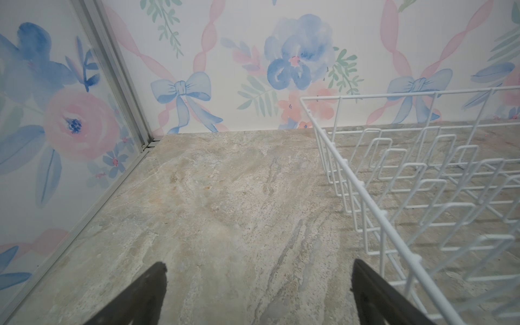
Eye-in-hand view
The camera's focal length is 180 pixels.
The Euclidean distance from the gripper fingertips to the dish rack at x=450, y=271 is 22.5cm.
